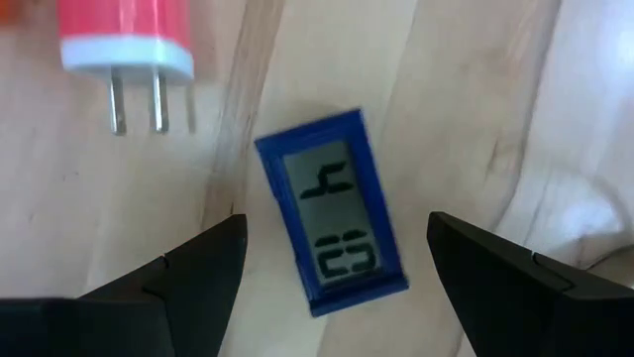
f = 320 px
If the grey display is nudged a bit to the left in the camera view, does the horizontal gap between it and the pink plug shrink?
yes
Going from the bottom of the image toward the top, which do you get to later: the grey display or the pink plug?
the pink plug
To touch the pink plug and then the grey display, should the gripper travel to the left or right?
right
